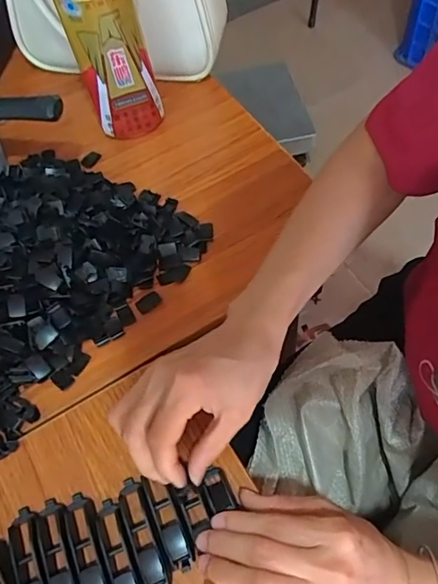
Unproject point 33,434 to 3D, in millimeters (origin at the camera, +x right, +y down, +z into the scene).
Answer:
(-140, 109, 358)

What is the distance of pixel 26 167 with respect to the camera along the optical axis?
494 millimetres

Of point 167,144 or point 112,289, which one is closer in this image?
point 112,289

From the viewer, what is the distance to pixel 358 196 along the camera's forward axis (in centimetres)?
35.6

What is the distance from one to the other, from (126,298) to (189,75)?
279 mm

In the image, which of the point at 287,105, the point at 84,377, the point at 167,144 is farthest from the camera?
the point at 287,105

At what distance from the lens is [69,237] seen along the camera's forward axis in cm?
41.9

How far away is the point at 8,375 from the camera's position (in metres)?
0.370

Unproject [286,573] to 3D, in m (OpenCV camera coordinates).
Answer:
(0.038, 0.159, 0.251)

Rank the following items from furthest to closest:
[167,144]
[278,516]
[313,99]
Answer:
[313,99]
[167,144]
[278,516]

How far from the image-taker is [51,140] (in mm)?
522

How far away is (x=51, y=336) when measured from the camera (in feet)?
1.252

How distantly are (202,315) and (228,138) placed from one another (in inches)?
8.10

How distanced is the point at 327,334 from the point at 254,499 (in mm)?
194

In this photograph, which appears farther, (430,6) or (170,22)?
(430,6)

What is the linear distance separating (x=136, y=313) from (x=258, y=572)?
0.737 ft

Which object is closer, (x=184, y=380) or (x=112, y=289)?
(x=184, y=380)

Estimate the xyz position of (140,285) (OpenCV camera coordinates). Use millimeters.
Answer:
(-67, -3, 416)

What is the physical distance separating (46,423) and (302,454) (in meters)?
0.244

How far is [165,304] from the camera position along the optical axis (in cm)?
40.7

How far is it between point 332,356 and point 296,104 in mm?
871

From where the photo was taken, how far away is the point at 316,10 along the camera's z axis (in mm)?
1492

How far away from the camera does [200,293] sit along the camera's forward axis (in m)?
0.410
